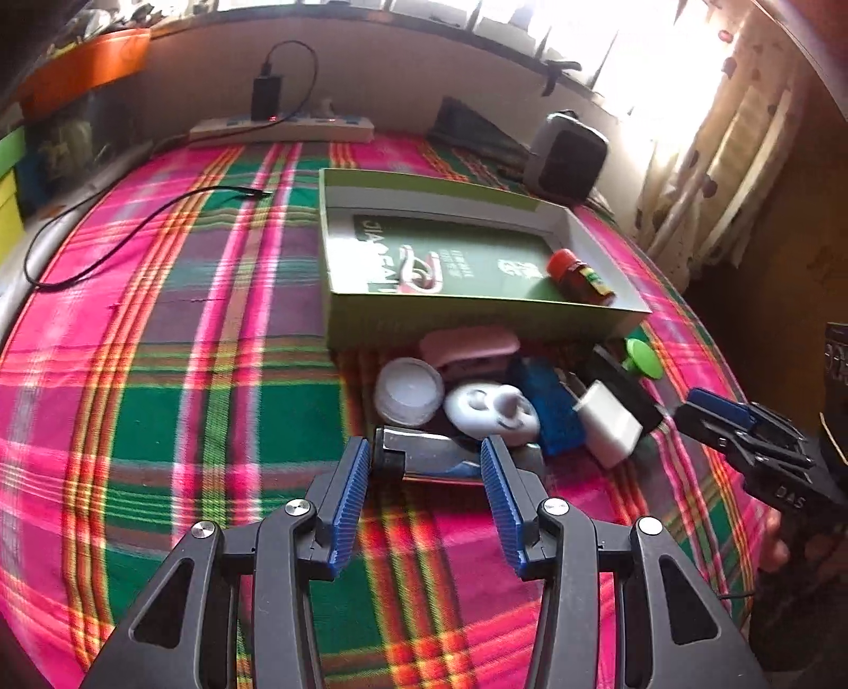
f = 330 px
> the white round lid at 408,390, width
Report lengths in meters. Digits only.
0.029
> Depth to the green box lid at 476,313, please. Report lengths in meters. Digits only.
0.159
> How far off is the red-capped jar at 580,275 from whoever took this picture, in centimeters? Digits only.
22.0
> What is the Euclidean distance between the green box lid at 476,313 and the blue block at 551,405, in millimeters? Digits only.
60
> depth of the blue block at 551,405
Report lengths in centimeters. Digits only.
15.6
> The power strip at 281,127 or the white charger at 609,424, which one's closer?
white charger
